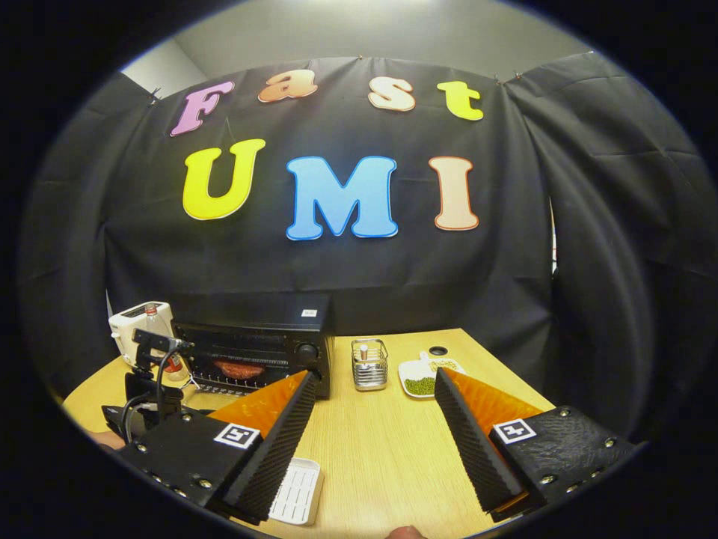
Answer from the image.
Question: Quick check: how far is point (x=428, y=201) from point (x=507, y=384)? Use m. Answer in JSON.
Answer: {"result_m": 0.631}

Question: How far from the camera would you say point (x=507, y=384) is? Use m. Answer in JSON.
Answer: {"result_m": 0.393}

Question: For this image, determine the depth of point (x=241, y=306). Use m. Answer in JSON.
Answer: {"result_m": 0.489}

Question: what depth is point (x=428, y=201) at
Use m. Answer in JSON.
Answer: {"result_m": 0.719}

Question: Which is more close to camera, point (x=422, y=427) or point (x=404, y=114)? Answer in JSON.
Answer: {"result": "point (x=422, y=427)"}

